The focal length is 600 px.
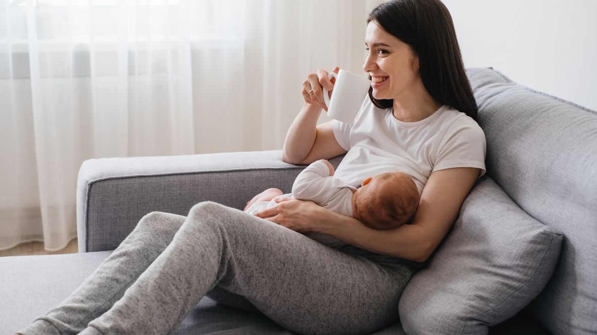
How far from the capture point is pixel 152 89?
281 centimetres

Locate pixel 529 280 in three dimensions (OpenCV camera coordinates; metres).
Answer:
(0.46, 0.23, 1.20)

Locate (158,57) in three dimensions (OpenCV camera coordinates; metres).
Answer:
(-0.65, -0.51, 2.81)

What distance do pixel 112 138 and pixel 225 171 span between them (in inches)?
44.5

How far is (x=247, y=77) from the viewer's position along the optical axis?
9.70 ft

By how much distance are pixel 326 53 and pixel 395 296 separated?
174 cm

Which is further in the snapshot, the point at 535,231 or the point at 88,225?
the point at 88,225

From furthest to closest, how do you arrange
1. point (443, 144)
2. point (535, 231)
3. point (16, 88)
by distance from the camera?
point (16, 88), point (443, 144), point (535, 231)

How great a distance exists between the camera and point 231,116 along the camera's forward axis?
2.94 metres

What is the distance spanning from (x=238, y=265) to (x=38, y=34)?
1.85m

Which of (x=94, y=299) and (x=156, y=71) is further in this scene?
(x=156, y=71)

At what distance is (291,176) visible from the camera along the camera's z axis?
75.8 inches

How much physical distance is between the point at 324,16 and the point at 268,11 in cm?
28

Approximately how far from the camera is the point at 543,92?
1639mm

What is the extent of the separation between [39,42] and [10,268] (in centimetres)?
133

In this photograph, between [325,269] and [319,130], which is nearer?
[325,269]

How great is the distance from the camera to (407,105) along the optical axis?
5.45 feet

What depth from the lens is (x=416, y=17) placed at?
1.56 m

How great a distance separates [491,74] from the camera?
1799 millimetres

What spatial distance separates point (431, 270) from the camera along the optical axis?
55.9 inches

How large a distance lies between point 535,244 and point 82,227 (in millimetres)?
1284

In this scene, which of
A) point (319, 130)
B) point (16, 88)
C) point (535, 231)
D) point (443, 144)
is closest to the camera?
point (535, 231)

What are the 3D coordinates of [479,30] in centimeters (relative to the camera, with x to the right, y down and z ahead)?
(64, -48, 211)
